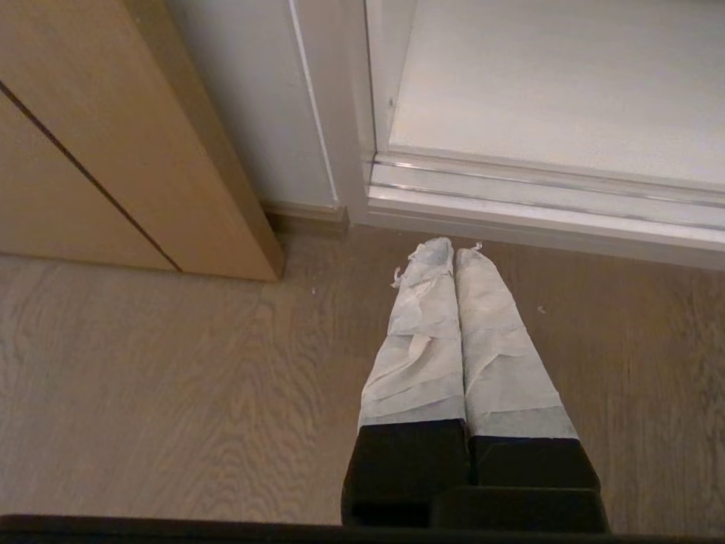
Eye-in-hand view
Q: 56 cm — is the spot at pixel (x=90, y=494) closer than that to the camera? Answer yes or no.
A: no
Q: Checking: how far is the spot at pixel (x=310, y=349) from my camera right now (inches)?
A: Approximately 29.8 in.
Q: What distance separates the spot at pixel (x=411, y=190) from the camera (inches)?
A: 31.1 in from the camera.
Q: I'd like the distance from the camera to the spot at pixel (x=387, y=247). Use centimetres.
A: The depth is 82.2 cm.
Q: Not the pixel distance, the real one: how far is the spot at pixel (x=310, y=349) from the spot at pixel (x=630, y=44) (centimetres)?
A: That's roughly 81.3 cm.
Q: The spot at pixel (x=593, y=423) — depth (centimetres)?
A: Maybe 68.1 cm.
